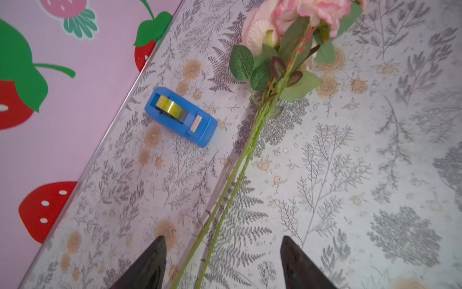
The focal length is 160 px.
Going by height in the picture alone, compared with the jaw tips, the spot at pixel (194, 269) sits lower.
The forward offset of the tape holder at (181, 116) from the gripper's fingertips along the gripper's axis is 17.8 cm.
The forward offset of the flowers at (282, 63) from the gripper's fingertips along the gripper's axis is 15.4 cm.
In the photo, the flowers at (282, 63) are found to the right of the gripper.
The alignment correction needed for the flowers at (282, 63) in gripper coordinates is 6.8 cm to the right and 8.8 cm up.
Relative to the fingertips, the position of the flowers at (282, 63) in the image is higher.
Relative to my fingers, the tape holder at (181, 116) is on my left.
